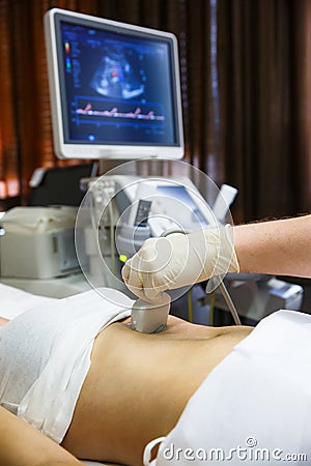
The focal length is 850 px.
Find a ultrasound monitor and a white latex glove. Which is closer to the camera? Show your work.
Ultrasound monitor: at (112, 88), depth ≈ 187.7 cm
White latex glove: at (179, 261), depth ≈ 132.5 cm
Compare the depths: 132.5 < 187.7
Answer: white latex glove
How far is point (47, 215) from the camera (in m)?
1.891
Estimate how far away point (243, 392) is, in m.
1.142
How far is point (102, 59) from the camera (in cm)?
185.6
